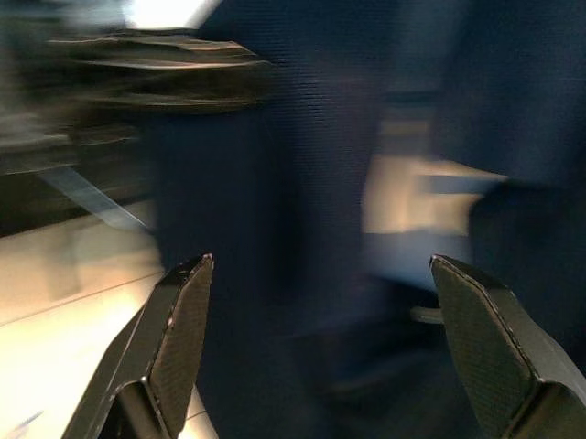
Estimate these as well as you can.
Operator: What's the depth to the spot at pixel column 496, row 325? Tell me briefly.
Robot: Somewhere near 0.076 metres.
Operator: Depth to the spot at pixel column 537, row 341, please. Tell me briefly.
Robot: About 0.073 metres.
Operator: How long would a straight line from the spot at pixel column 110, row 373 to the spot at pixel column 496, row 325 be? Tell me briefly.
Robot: Just about 0.076 metres.
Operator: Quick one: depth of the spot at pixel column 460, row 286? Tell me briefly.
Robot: It's about 0.097 metres away.
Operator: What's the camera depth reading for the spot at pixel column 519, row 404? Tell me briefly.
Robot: That's 0.072 metres.
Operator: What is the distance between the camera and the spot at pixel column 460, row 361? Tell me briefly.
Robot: 0.093 metres or so.
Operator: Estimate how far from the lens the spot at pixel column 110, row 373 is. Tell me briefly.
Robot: Its depth is about 0.067 metres.
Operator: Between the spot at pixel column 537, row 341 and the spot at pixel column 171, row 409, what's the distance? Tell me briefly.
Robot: Best guess: 0.074 metres.
